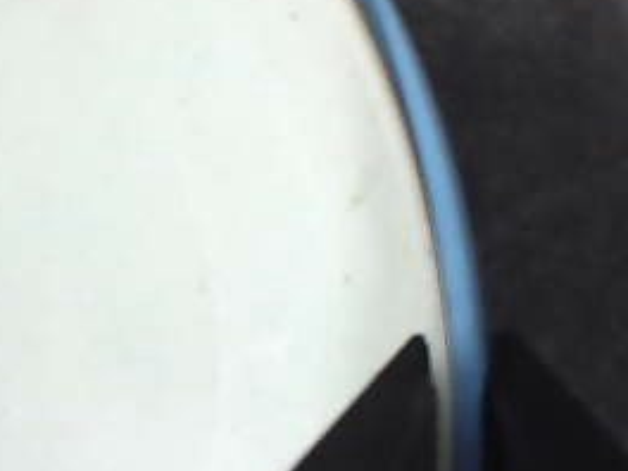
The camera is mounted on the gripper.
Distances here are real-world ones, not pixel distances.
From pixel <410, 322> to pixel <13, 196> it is seven centimetres.
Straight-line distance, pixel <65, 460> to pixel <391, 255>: six centimetres.
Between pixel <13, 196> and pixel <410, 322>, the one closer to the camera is pixel <410, 322>.
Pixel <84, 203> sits sixteen centimetres from the camera.
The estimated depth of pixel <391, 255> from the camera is thirteen centimetres.
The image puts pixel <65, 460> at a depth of sixteen centimetres.
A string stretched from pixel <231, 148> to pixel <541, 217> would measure four centimetres.
